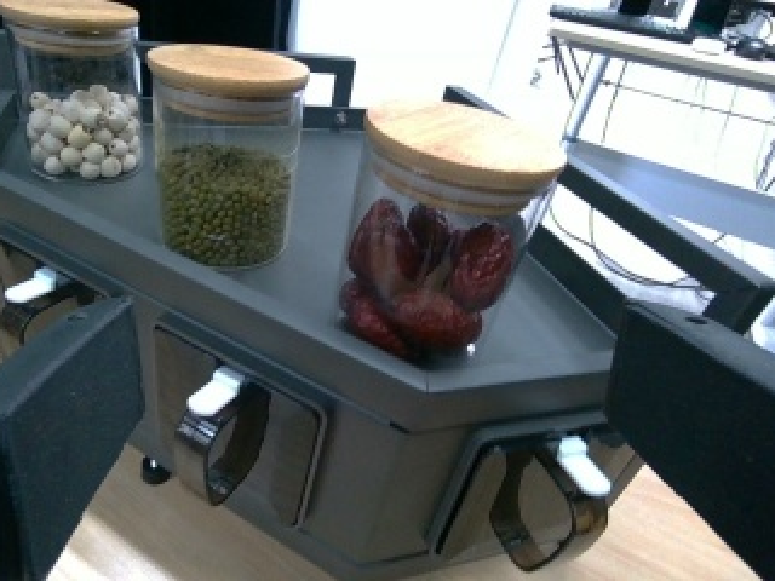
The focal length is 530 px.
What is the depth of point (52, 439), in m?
0.070
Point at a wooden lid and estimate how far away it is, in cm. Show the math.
Position in the image: (228, 71)
Edges: (148, 62), (307, 80)
Span in the image = √((307 − 148)² + (80 − 62)²) = 160 px
Real span ≈ 6.1 cm
Distance = focal length × real span ÷ span in the image = 530 × 6.1 ÷ 160 = 20.2 cm
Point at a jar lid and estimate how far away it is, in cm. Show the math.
Position in the image: (461, 146)
Edges: (369, 138), (556, 176)
Span in the image = √((556 − 369)² + (176 − 138)²) = 191 px
Real span ≈ 5.7 cm
Distance = focal length × real span ÷ span in the image = 530 × 5.7 ÷ 191 = 15.8 cm
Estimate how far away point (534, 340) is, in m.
0.235
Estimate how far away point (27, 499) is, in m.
0.064
